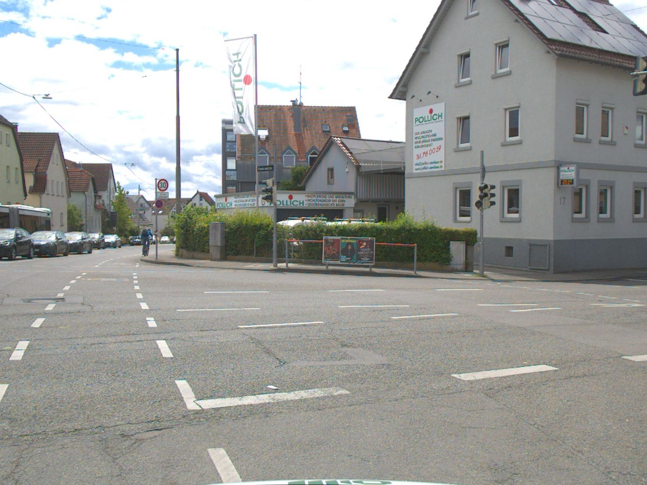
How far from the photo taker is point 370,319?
34.8 ft

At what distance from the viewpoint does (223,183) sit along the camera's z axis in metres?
64.7

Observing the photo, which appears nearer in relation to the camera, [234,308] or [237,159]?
[234,308]

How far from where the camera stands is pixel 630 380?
24.2 feet

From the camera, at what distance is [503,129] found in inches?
1110

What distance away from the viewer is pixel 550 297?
15390mm

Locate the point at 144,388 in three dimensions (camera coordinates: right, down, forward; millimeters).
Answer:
(-1649, 1282, 5987)

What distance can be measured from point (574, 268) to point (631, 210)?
4.53 meters

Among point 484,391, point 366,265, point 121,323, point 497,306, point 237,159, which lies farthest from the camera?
point 237,159

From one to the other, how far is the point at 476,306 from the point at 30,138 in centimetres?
6402

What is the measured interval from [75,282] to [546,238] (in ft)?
60.0

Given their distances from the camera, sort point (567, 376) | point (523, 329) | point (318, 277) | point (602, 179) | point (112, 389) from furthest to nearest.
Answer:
point (602, 179) → point (318, 277) → point (523, 329) → point (567, 376) → point (112, 389)

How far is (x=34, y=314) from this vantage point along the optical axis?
987 cm

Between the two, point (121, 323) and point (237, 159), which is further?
point (237, 159)

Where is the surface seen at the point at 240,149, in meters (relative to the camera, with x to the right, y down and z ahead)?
(-7.86, -8.36, 61.38)

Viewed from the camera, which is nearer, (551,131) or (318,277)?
(318,277)

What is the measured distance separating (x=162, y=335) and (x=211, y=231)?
20375 mm

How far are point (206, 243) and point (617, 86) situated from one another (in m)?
19.0

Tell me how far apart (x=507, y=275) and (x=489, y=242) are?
5.40 m

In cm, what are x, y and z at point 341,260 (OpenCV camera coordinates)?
(66, 59, 2333)

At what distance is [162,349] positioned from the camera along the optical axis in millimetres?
7499

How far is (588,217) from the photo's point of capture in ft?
88.8

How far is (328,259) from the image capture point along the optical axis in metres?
23.4
